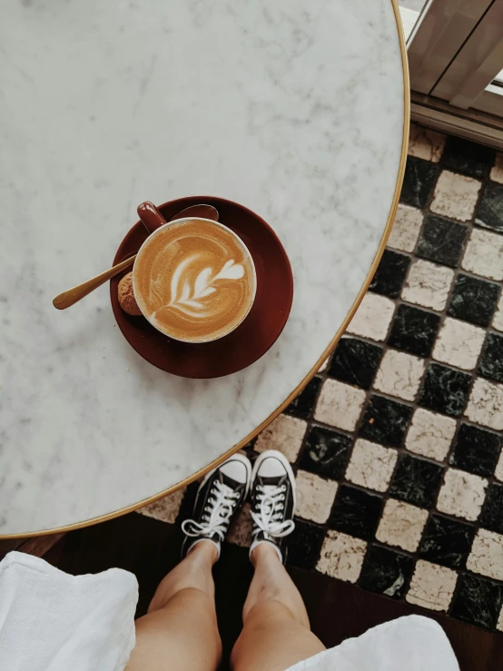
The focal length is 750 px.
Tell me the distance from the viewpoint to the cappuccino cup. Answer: 58.4 cm
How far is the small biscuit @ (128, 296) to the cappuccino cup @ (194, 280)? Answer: 6.4 cm
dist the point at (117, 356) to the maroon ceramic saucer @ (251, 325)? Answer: 11.9 cm
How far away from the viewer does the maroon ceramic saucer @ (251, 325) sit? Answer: 62.8 cm
